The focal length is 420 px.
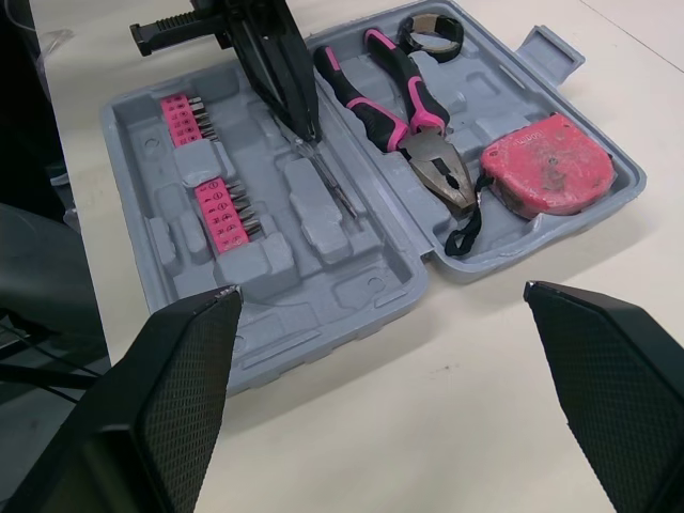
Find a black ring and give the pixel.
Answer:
(432,33)

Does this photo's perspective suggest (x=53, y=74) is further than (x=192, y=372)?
Yes

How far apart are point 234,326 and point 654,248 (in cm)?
21.5

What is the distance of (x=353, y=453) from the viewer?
169 mm

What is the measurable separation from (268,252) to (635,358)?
0.16 meters

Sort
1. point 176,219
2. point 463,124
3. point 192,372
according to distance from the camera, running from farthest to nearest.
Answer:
point 463,124
point 176,219
point 192,372

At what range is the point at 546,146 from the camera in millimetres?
222

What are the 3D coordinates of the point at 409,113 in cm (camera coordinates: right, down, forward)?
(3.8, -8.6, 24.8)

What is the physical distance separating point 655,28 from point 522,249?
252mm

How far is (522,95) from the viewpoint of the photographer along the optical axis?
255 mm

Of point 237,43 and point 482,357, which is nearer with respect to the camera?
point 482,357

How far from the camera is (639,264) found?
0.677 feet

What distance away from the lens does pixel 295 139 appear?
0.24 m

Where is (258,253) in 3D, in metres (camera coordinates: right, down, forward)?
(-0.041, -0.003, 0.201)

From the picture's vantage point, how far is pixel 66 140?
265mm

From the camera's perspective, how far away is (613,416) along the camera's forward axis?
0.07 meters

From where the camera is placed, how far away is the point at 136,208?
0.21 meters

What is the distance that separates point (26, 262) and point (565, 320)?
14.97 inches
